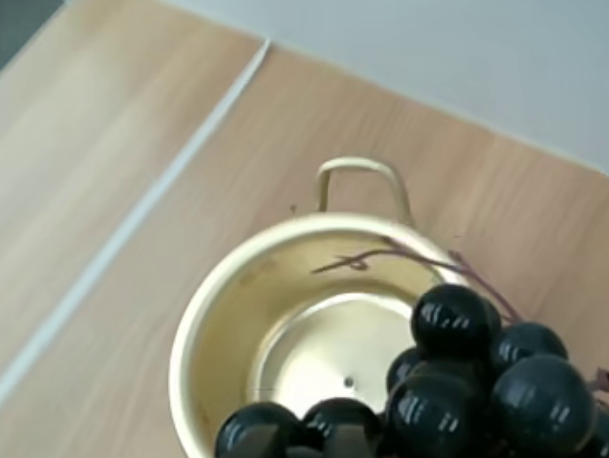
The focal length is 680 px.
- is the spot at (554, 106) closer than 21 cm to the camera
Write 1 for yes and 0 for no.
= 0
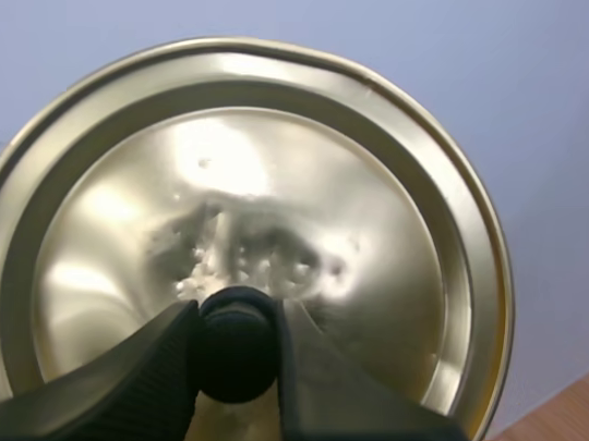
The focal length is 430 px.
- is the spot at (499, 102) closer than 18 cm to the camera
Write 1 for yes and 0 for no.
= 0
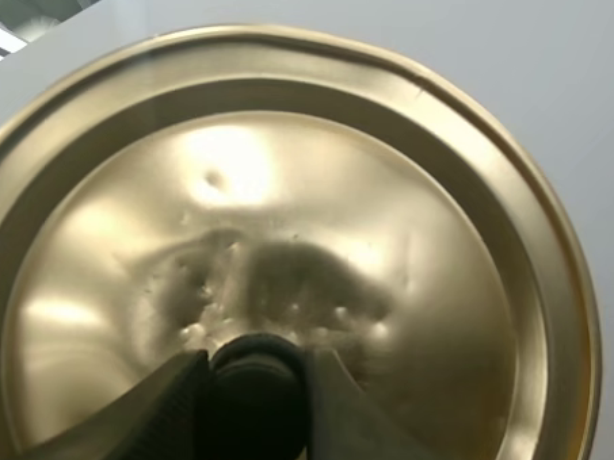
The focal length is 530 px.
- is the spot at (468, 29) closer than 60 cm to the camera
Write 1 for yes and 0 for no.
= 1
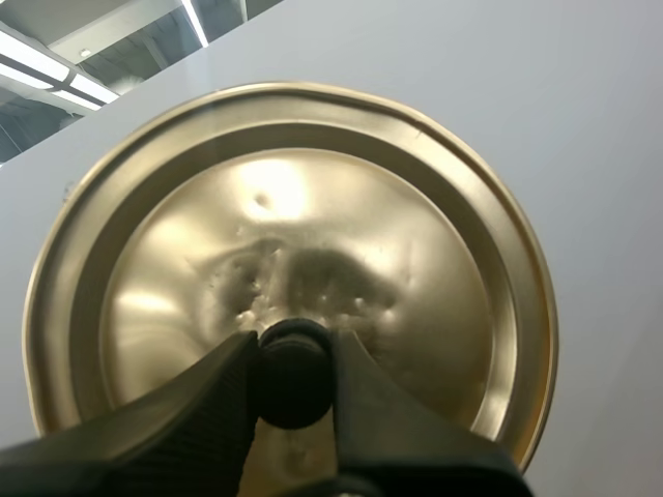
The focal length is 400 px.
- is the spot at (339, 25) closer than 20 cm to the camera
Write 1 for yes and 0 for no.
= 0
